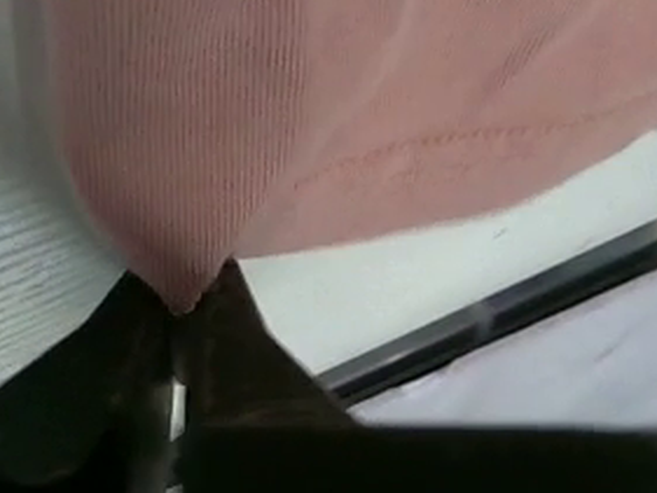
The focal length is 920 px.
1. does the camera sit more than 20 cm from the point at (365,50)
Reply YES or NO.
NO
